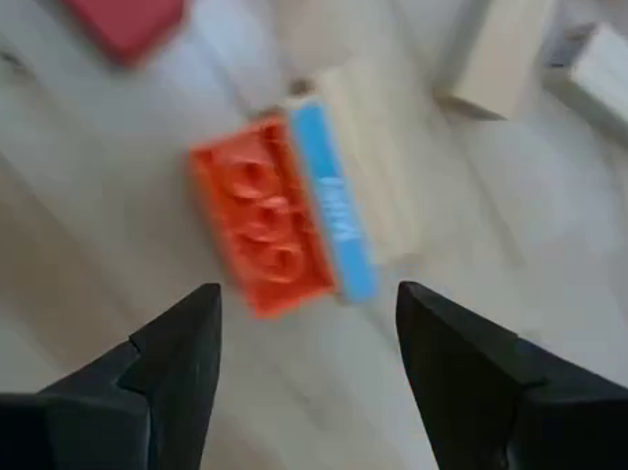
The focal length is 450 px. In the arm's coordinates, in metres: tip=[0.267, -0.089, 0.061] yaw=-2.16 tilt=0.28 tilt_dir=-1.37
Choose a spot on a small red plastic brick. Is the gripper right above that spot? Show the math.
Small red plastic brick: pixel (263, 235)
Where the gripper would land: (268, 260)
Offset right in the picture ≈ -0.003 m
Offset up in the picture ≈ 0.009 m
Picture right, in the arm's axes = (cos(yaw), sin(yaw)) = (cos(-2.16), sin(-2.16)) = (-0.556, -0.831)
Picture up, in the arm's axes = (-sin(yaw), cos(yaw)) = (0.831, -0.556)
Move = offset right × picture right + offset up × picture up = -0.003 × (-0.556, -0.831) + 0.009 × (0.831, -0.556) = (0.009, -0.003) m
Target = tip + move = (0.267, -0.089) + (0.009, -0.003) = (0.276, -0.092) m
Length of the move = √(0.009² + (-0.003)²) = 0.009 m
Lined up (within 0.02 m)? 0.009 < 0.02, so yes
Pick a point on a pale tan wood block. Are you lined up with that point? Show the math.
Pale tan wood block: pixel (374, 164)
Where the gripper would land: (268, 260)
Offset right in the picture ≈ 0.045 m
Offset up in the picture ≈ 0.033 m
Picture right, in the arm's axes = (cos(yaw), sin(yaw)) = (cos(-2.16), sin(-2.16)) = (-0.556, -0.831)
Picture up, in the arm's axes = (-sin(yaw), cos(yaw)) = (0.831, -0.556)
Move = offset right × picture right + offset up × picture up = 0.045 × (-0.556, -0.831) + 0.033 × (0.831, -0.556) = (0.002, -0.056) m
Target = tip + move = (0.267, -0.089) + (0.002, -0.056) = (0.269, -0.145) m
Length of the move = √(0.002² + (-0.056)²) = 0.056 m
Lined up (within 0.02 m)? 0.056 ≥ 0.02, so no
